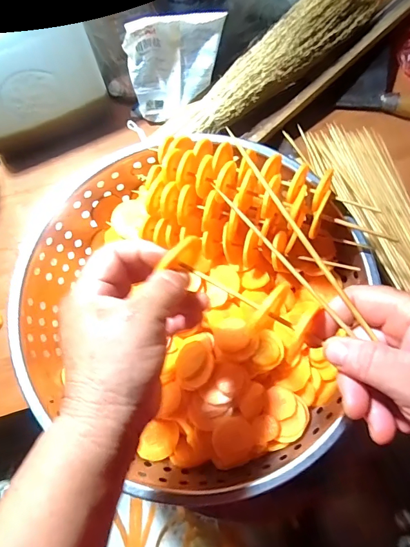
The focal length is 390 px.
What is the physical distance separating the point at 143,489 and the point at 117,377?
0.158m

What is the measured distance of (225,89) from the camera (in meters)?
0.436

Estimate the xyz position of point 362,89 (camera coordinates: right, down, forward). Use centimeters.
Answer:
(20.6, -24.1, 50.5)

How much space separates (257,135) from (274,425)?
32.8 cm

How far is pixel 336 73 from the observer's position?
48.6 cm

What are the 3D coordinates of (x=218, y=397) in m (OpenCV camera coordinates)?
(0.012, 0.110, 0.344)

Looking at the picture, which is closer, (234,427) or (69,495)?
(69,495)

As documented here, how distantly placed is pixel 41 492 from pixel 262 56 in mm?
447

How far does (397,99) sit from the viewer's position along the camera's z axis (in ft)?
1.621

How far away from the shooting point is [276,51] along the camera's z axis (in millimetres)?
428

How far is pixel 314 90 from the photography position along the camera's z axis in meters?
0.479

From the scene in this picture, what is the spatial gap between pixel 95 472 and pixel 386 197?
0.439 meters

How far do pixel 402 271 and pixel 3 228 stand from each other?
491 mm

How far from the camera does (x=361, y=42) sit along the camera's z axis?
48.3 centimetres

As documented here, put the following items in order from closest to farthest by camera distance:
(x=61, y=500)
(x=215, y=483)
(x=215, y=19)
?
1. (x=61, y=500)
2. (x=215, y=483)
3. (x=215, y=19)

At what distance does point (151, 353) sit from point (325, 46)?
422 millimetres

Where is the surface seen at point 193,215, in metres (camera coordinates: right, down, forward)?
(-0.012, -0.057, 0.380)

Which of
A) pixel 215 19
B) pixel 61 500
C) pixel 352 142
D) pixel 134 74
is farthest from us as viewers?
pixel 352 142

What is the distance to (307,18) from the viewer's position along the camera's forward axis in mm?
426

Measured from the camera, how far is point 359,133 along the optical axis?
1.646ft

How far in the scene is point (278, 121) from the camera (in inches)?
18.56

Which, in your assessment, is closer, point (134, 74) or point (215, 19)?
point (215, 19)

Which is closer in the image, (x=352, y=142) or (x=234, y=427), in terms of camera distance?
(x=234, y=427)
